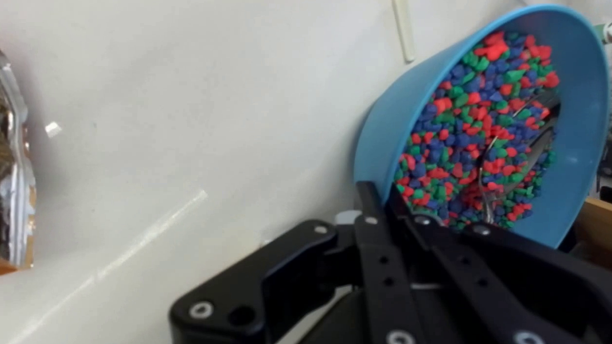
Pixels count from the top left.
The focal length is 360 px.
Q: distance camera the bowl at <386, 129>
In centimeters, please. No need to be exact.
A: 17
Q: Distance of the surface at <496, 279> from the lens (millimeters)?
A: 89
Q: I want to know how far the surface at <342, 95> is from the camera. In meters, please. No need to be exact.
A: 0.22
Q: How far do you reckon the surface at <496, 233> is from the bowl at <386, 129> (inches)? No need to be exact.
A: 3
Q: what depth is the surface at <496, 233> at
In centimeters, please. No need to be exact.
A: 12
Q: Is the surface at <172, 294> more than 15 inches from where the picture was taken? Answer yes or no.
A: no
